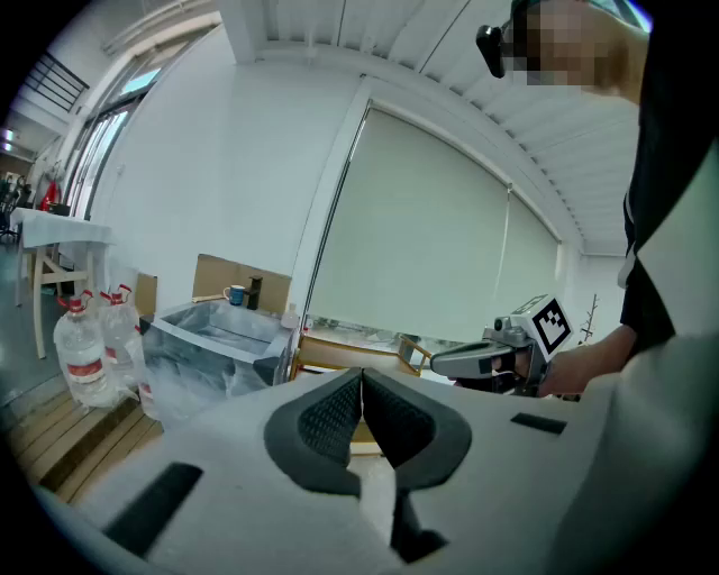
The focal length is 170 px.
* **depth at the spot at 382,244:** 1233 mm.
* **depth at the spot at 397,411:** 67 mm.
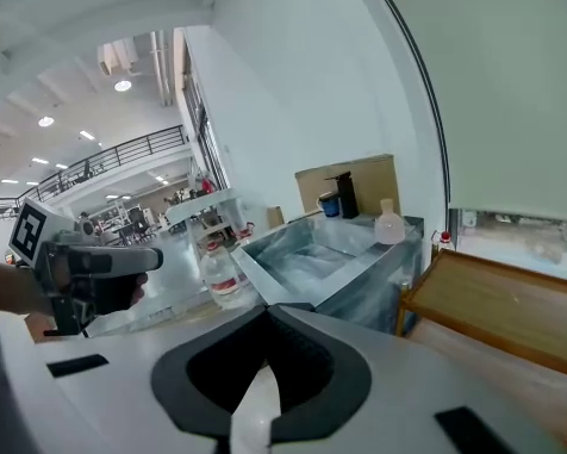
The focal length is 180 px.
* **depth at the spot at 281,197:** 1342 mm.
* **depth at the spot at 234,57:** 1121 mm.
